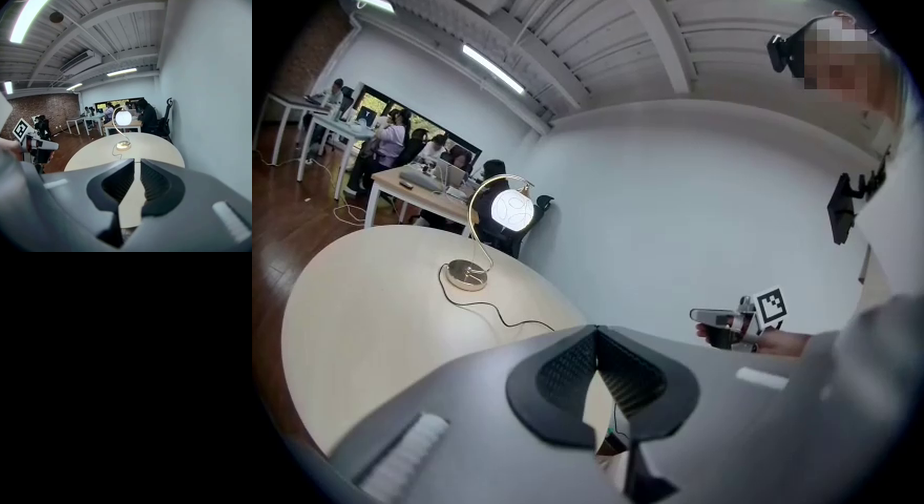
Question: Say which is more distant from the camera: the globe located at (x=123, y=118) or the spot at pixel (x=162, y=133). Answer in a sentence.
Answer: The spot at pixel (x=162, y=133) is the farther one.

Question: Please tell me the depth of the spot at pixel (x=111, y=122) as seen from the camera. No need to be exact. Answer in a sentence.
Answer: The camera is 175cm from the spot at pixel (x=111, y=122).

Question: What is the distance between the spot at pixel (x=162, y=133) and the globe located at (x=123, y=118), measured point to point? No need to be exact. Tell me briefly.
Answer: Around 123cm, point to point.

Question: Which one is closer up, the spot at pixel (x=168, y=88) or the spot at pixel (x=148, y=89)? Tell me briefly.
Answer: Should be the spot at pixel (x=168, y=88).

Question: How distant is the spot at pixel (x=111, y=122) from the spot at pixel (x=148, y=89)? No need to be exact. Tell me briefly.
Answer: Around 298cm, point to point.

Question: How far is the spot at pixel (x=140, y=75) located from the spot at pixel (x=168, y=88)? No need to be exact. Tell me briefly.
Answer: Around 196cm.

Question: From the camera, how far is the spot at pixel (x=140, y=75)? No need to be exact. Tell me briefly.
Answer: Close to 312cm.

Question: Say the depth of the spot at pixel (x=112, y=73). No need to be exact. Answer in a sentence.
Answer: Its depth is about 261cm.

